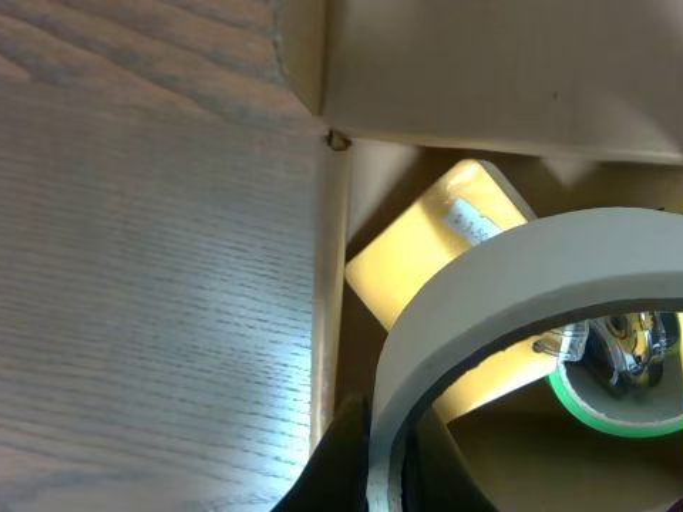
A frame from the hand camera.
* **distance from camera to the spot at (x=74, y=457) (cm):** 24.2
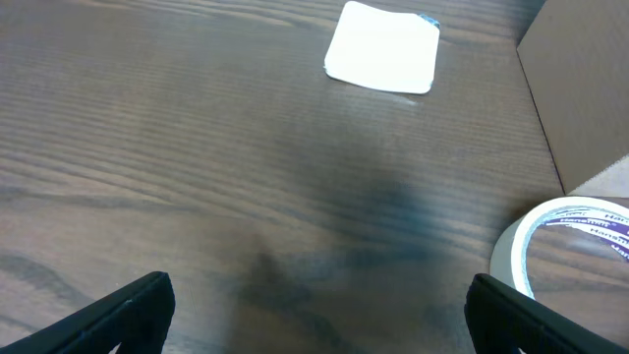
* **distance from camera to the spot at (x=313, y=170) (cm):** 20.8
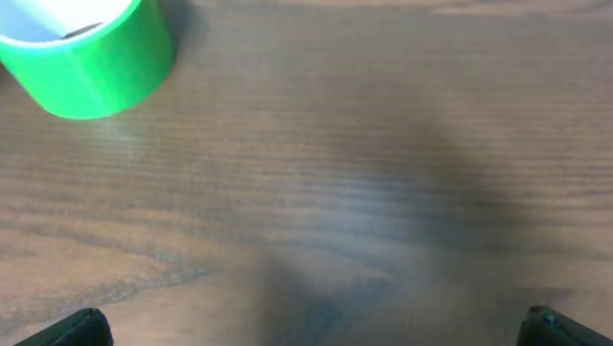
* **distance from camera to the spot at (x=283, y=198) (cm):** 20.9
